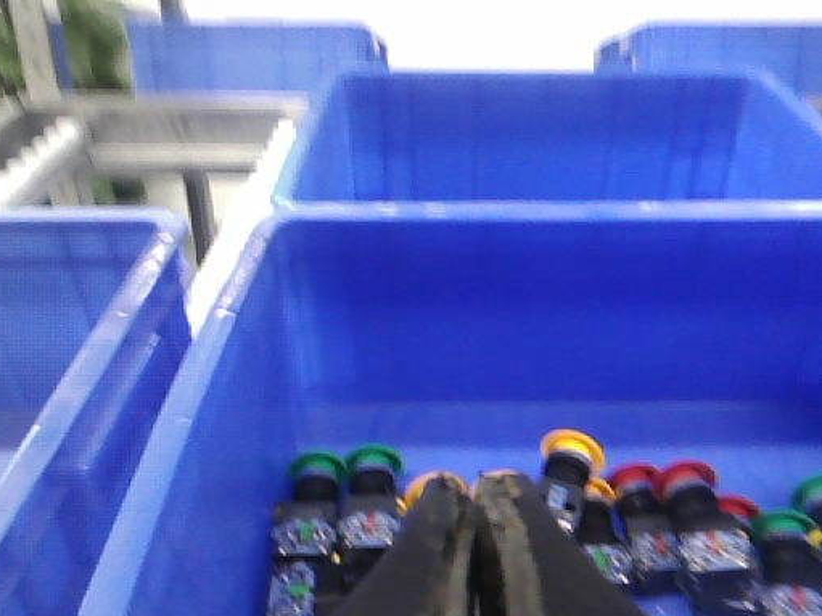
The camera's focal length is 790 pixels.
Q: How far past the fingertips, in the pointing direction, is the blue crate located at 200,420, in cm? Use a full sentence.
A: Depth-wise, along the approach, the blue crate located at 200,420 lies in front of the fingers by 21.4 centimetres.
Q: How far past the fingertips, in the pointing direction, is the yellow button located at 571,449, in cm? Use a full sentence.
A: Depth-wise, along the approach, the yellow button located at 571,449 lies in front of the fingers by 31.9 centimetres.
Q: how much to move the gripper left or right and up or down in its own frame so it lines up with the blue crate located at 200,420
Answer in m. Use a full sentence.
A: Aligning the claw with the blue crate located at 200,420 in the gripper's own frame takes 0.114 metres left and 0.075 metres down.
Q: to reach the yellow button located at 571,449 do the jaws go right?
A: Yes.
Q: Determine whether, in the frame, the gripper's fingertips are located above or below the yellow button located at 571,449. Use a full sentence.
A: In the frame, the gripper's fingertips are below the yellow button located at 571,449.
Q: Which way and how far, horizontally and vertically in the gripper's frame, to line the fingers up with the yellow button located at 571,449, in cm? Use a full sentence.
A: Aligning the claw with the yellow button located at 571,449 in the end effector's frame takes 6.3 centimetres right and 14.5 centimetres down.
